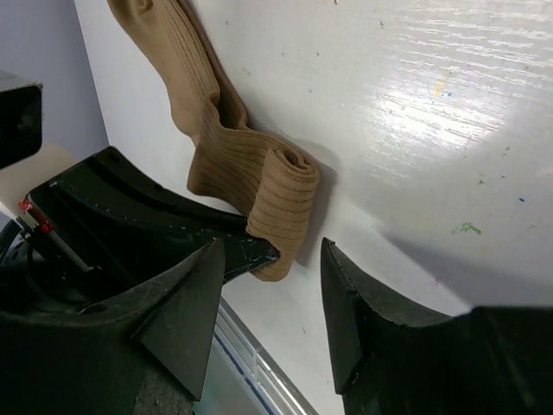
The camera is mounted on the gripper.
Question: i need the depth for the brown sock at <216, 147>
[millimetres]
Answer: 218

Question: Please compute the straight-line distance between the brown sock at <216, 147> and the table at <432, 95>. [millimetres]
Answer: 138

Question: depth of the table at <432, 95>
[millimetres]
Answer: 118

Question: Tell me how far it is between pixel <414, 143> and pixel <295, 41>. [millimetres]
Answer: 78

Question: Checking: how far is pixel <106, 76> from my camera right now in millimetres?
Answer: 468

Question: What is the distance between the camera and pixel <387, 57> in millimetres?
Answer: 127

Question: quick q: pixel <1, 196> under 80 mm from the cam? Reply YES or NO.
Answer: NO.

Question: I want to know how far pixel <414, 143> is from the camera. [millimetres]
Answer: 129

